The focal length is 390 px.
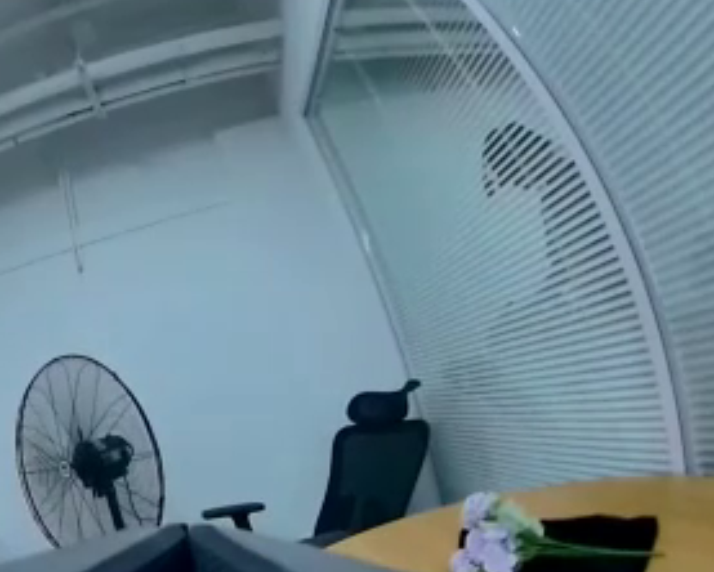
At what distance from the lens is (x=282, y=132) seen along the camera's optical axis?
228.0 centimetres

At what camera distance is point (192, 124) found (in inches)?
84.27

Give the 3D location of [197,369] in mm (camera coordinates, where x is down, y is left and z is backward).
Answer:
(398, 736, -1690)

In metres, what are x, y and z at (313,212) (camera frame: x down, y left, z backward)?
(-0.400, 0.225, -2.132)

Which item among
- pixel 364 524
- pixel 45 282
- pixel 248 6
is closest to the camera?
pixel 364 524

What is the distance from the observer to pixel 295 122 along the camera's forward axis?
84.36 inches

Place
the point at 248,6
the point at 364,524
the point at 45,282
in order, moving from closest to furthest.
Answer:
the point at 364,524
the point at 45,282
the point at 248,6

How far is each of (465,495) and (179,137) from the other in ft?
7.688

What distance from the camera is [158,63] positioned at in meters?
1.622

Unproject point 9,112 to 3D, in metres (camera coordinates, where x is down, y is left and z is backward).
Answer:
(-0.944, 1.579, -1.297)

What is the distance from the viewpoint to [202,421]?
1.626 metres

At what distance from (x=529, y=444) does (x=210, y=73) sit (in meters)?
2.135

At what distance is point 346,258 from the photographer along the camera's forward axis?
2.051m

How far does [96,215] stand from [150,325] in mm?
739

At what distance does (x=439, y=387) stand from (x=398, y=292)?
432 millimetres

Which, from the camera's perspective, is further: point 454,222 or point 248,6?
point 248,6

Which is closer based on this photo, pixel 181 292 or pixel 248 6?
pixel 181 292

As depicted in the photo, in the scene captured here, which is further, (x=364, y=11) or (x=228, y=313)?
(x=228, y=313)

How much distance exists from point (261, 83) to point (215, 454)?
7.461ft

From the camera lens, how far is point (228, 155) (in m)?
2.129

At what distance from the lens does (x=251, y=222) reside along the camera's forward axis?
2.019 metres

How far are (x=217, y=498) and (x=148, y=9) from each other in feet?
9.584

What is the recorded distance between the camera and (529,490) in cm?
86.0
